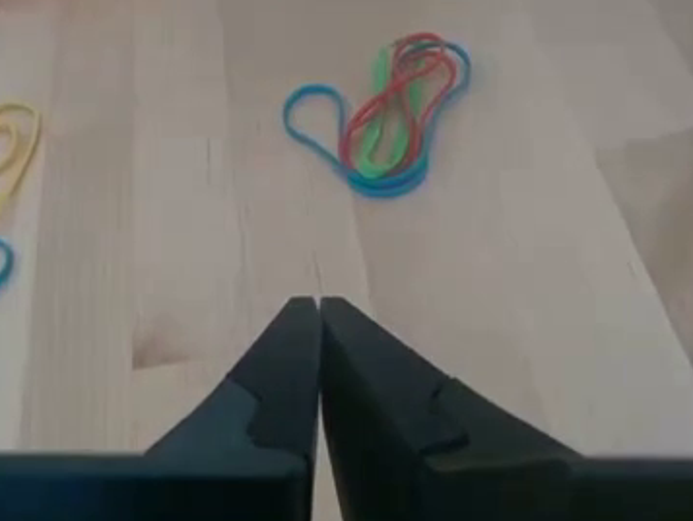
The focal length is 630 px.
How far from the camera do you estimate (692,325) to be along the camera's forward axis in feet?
0.73

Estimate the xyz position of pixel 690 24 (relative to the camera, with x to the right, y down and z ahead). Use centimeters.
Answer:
(14.0, -9.8, 27.9)

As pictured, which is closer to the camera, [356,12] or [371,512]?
[371,512]

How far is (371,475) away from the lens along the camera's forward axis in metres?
0.08

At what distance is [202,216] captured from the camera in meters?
0.26

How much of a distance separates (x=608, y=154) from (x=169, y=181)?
0.586 feet

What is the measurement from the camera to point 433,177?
26.0cm

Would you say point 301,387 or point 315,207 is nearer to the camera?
point 301,387

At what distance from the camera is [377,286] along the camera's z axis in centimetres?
24.0

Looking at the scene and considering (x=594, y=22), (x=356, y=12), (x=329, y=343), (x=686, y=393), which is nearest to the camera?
(x=329, y=343)

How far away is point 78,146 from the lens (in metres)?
0.29

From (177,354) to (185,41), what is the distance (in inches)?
6.66

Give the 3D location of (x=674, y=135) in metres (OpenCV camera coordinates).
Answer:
(0.122, -0.048, 0.256)

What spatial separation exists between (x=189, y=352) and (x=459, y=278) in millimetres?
104

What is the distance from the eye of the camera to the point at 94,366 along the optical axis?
0.779 ft

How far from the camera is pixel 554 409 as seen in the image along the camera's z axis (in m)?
0.21

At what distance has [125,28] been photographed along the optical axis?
0.32 meters

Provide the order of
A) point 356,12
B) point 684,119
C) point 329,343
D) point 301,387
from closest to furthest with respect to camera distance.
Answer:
point 301,387
point 329,343
point 684,119
point 356,12

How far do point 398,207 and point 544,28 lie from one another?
0.358ft

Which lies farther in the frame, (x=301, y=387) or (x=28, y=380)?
(x=28, y=380)

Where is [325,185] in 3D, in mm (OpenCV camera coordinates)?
(-10, -31, 263)

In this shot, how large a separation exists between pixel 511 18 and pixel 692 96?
80mm

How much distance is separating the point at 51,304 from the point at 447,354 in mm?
161
